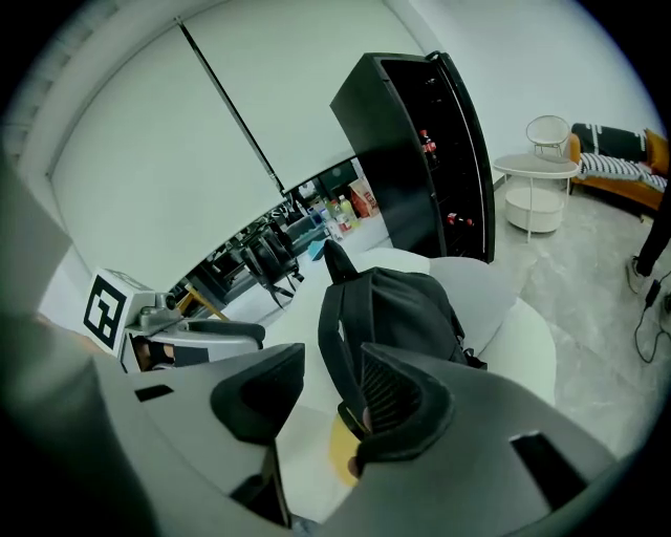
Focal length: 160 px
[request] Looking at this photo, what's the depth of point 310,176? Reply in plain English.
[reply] From where the picture was taken, point 310,176 is about 86.5cm away.
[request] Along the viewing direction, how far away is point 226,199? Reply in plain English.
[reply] The scene depth at point 226,199 is 76.6cm.
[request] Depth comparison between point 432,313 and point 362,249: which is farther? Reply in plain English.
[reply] For point 432,313 versus point 362,249, the deeper object is point 362,249.
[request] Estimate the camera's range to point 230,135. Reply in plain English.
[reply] Point 230,135 appears at a camera distance of 63.5cm.
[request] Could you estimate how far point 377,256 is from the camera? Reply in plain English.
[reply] In camera coordinates, point 377,256 has a depth of 49.1cm.
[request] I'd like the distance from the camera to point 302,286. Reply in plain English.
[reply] The camera sees point 302,286 at a depth of 53.7cm.
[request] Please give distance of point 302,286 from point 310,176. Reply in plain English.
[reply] Taking depth into account, point 302,286 and point 310,176 are 68.4cm apart.
